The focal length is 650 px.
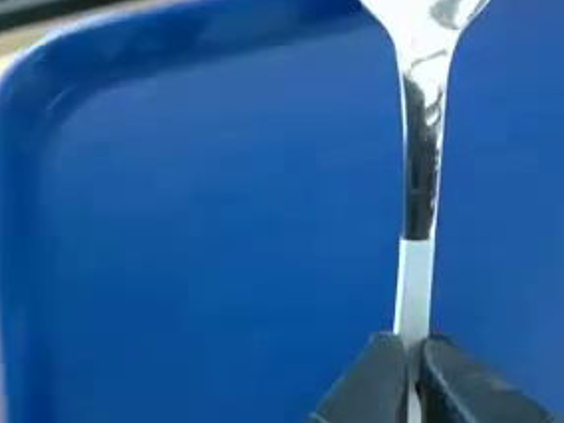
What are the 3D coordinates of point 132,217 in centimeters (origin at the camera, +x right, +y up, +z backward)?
(-8.3, -0.4, -37.6)

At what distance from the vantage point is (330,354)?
347 mm

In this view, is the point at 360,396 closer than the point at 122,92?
Yes

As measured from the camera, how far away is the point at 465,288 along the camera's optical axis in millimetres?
332

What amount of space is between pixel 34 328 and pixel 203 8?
0.665 feet

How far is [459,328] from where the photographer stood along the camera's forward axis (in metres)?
0.325

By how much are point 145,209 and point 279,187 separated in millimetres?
76

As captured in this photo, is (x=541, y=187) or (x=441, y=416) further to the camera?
(x=541, y=187)

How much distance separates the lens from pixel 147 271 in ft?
1.200

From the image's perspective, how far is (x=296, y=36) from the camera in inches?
15.61

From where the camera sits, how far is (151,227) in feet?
1.226

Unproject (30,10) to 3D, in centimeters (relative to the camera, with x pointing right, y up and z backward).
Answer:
(-15.0, 12.1, -41.5)

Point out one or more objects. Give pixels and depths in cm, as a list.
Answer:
- orange-handled fork [422, 6]: 10.6 cm

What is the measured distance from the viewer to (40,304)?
360 mm

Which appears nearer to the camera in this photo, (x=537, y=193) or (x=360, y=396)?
(x=360, y=396)

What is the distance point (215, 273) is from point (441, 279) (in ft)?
0.412

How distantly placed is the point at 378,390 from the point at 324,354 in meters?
0.275

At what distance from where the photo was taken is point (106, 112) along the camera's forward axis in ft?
1.301
